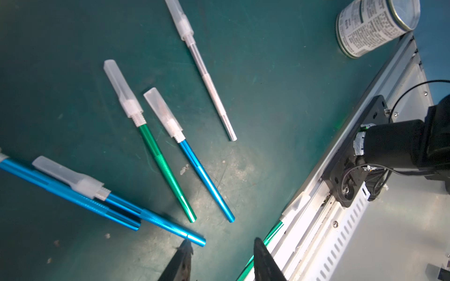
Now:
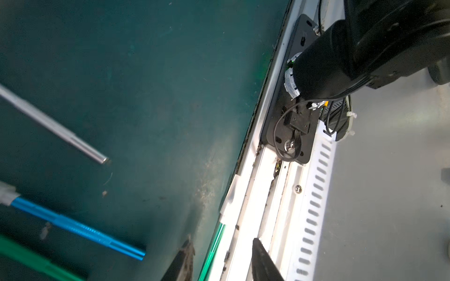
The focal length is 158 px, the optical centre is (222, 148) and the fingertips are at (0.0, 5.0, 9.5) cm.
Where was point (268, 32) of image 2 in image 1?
[353, 95]
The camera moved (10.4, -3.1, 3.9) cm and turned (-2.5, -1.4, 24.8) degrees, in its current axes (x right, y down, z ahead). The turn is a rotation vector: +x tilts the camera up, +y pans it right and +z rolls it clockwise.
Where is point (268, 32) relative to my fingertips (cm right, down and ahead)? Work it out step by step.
Match in image 1: (353, 95)
Lens distortion: small
Corrected for the turn = (353, 95) rotated by (2.5, 1.4, -24.8) degrees = (325, 33)
Disparity in x = 325 − 268 = 57 px
Pixels from centre = 325 − 222 = 103 px
Depth = (focal length × move right − pixels from centre × move ahead) ÷ disparity = (158 × 10.4 − 103 × 3.9) ÷ 57 = (1643.2 − 401.7) ÷ 57 = 1241.5 ÷ 57 = 21.8 cm
Right of the camera ≈ 6.4 cm
Down from the camera ≈ -15.2 cm
From the fingertips = (right, down, depth) − fingertips = (6.4, -15.2, 21.8) − (0.0, 5.0, 9.5) = (6.4, -20.2, 12.3) cm
Between the fingers? no
